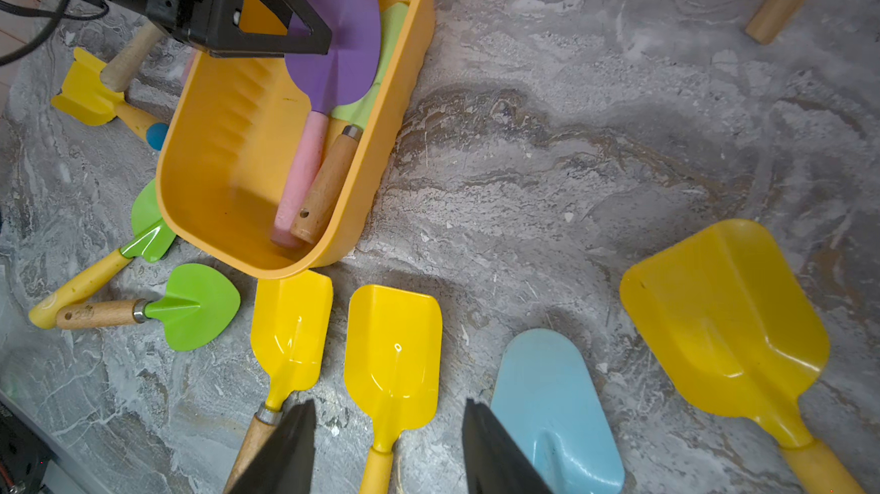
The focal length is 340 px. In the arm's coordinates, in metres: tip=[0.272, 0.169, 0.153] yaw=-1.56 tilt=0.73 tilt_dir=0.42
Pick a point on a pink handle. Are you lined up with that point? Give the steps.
Pink handle: at (305, 165)
Spot straight below the gripper: (464, 350)
Error right in the picture ≈ -0.120 m
Error up in the picture ≈ 0.130 m
Picture right, in the arm's axes = (cos(yaw), sin(yaw)) = (cos(-1.56), sin(-1.56)) = (0.011, -1.000)
Picture up, in the arm's axes = (-sin(yaw), cos(yaw)) = (1.000, 0.011)
Move = error right × picture right + error up × picture up = -0.120 × (0.011, -1.000) + 0.130 × (1.000, 0.011) = (0.129, 0.121) m
New position = tip + move = (0.272, 0.169) + (0.129, 0.121) = (0.401, 0.290) m
Length of the move = √(0.129² + 0.121²) = 0.177 m
Lined up (within 0.02 m)? 0.177 ≥ 0.02, so no
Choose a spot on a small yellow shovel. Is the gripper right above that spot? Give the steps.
Small yellow shovel: at (292, 307)
Spot straight below the gripper: (464, 350)
Error right in the picture ≈ -0.132 m
Error up in the picture ≈ 0.025 m
Picture right, in the arm's axes = (cos(yaw), sin(yaw)) = (cos(-1.56), sin(-1.56)) = (0.011, -1.000)
Picture up, in the arm's axes = (-sin(yaw), cos(yaw)) = (1.000, 0.011)
Move = error right × picture right + error up × picture up = -0.132 × (0.011, -1.000) + 0.025 × (1.000, 0.011) = (0.024, 0.132) m
New position = tip + move = (0.272, 0.169) + (0.024, 0.132) = (0.296, 0.301) m
Length of the move = √(0.024² + 0.132²) = 0.134 m
Lined up (within 0.02 m)? 0.134 ≥ 0.02, so no
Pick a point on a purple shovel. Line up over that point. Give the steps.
Purple shovel: at (335, 77)
Spot straight below the gripper: (464, 350)
Error right in the picture ≈ -0.094 m
Error up in the picture ≈ 0.197 m
Picture right, in the arm's axes = (cos(yaw), sin(yaw)) = (cos(-1.56), sin(-1.56)) = (0.011, -1.000)
Picture up, in the arm's axes = (-sin(yaw), cos(yaw)) = (1.000, 0.011)
Move = error right × picture right + error up × picture up = -0.094 × (0.011, -1.000) + 0.197 × (1.000, 0.011) = (0.196, 0.096) m
New position = tip + move = (0.272, 0.169) + (0.196, 0.096) = (0.468, 0.265) m
Length of the move = √(0.196² + 0.096²) = 0.218 m
Already lined up (within 0.02 m)? 0.218 ≥ 0.02, so no
